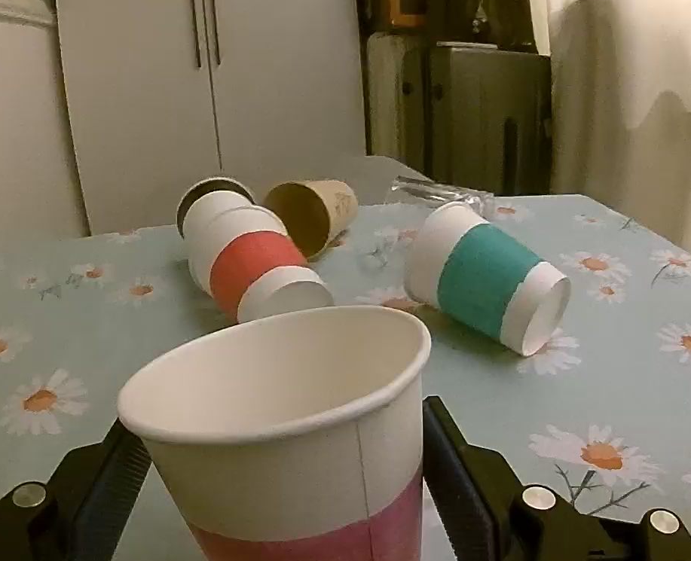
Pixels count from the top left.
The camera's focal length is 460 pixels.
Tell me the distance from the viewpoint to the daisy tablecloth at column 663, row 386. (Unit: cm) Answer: 22.6
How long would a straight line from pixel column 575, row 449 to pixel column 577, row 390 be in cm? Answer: 4.7
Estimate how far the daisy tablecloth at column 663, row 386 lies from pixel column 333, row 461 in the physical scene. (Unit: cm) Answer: 24.8
